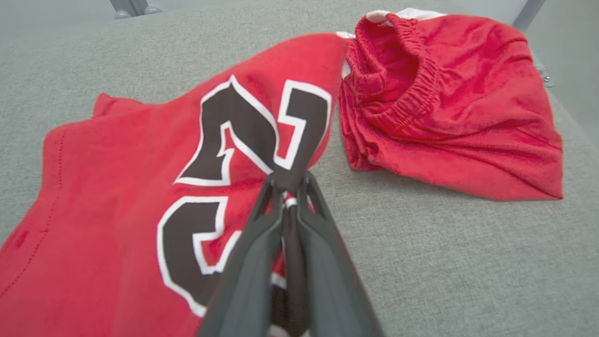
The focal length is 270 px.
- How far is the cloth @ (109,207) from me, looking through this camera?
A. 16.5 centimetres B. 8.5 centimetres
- A
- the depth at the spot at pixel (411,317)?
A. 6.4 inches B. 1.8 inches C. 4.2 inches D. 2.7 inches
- A
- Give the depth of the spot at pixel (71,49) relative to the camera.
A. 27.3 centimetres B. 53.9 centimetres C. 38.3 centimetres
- A
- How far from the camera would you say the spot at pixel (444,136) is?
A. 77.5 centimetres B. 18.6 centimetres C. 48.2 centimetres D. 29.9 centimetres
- B
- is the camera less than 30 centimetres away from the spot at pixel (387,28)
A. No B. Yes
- B
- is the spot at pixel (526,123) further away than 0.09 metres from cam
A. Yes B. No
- A
